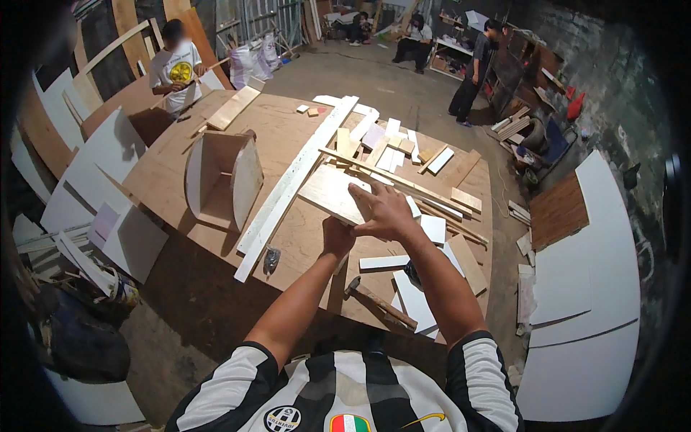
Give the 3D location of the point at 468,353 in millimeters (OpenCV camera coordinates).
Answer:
(202, 234, 256)

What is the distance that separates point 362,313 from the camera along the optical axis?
785 millimetres

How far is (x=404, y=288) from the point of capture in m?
0.815

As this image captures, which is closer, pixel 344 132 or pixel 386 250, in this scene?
pixel 386 250

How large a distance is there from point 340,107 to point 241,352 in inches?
58.10

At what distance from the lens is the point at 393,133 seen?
130.8 centimetres

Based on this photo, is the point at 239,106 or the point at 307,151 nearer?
the point at 307,151

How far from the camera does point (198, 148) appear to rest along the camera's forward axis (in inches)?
31.79

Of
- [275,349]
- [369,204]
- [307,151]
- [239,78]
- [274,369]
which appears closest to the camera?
[274,369]

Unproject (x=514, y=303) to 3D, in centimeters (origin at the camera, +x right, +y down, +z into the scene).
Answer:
(158.2, 87.7, 143.8)

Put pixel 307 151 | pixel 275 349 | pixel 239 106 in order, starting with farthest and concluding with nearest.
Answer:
pixel 239 106 > pixel 307 151 > pixel 275 349

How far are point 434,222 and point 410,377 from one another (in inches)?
30.45

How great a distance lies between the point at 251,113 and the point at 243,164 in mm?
769

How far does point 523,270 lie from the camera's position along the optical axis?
1.627m

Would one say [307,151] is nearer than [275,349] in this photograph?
No

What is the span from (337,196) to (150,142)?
2094mm

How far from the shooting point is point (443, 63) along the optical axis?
3474mm

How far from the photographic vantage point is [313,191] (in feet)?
1.670

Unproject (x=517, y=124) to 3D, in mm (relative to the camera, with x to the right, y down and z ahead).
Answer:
(2730, -1305, 2476)

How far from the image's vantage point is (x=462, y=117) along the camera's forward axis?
2.741 meters

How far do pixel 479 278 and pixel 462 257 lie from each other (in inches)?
5.28

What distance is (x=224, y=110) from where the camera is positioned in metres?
1.275

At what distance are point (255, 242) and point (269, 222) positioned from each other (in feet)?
0.360
